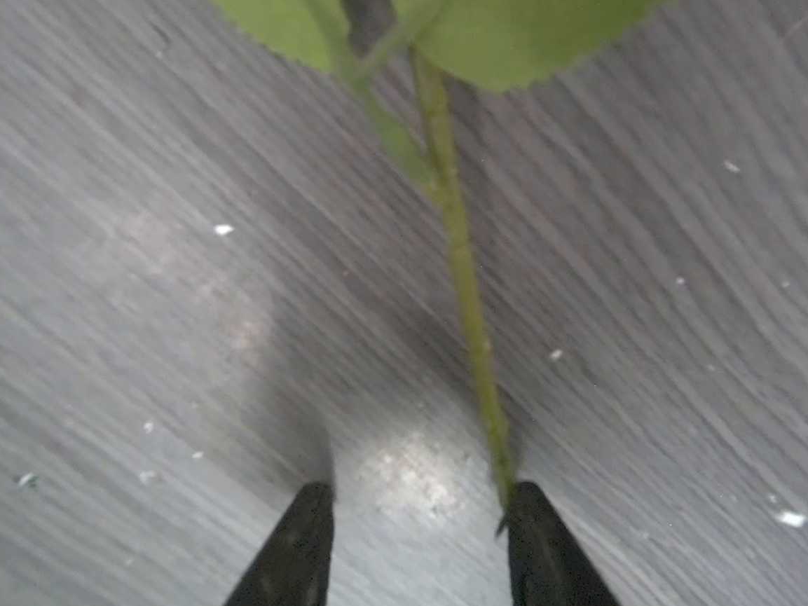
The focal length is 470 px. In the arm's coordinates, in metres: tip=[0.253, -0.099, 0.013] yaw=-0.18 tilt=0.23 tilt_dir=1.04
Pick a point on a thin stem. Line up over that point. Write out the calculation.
Thin stem: at (447, 173)
Where the gripper would land: (407, 483)
Error right in the picture ≈ 0.008 m
Error up in the picture ≈ 0.062 m
Picture right, in the arm's axes = (cos(yaw), sin(yaw)) = (cos(-0.18), sin(-0.18)) = (0.984, -0.179)
Picture up, in the arm's axes = (-sin(yaw), cos(yaw)) = (0.179, 0.984)
Move = error right × picture right + error up × picture up = 0.008 × (0.984, -0.179) + 0.062 × (0.179, 0.984) = (0.019, 0.060) m
New position = tip + move = (0.253, -0.099) + (0.019, 0.060) = (0.272, -0.039) m
Distance to move = √(0.019² + 0.060²) = 0.063 m
Lined up already (within 0.02 m)? 0.063 ≥ 0.02, so no
